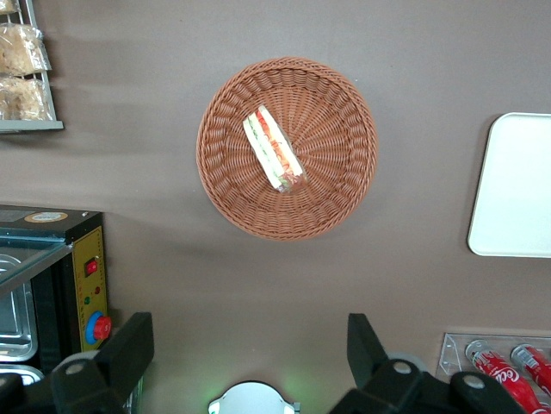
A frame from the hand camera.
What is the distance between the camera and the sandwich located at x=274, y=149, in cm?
~49.8 centimeters
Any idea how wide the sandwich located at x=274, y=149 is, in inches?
~2.1 inches
